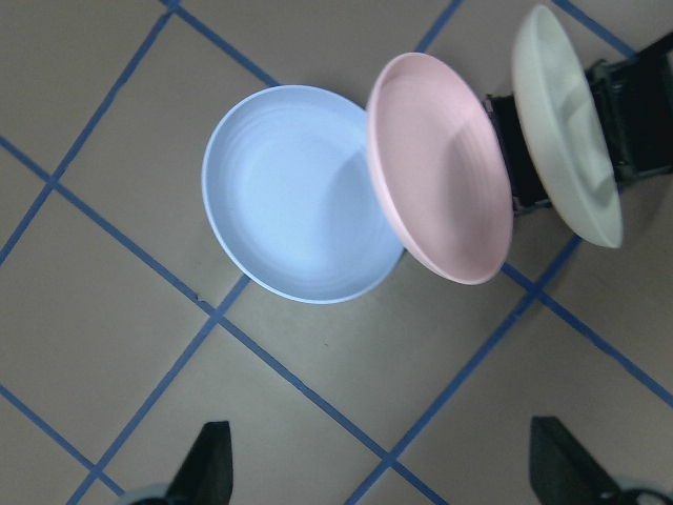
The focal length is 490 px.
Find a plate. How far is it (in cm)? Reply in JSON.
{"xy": [296, 215], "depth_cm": 44.5}
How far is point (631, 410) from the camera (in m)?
0.436
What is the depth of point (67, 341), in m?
0.489
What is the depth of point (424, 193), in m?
0.375
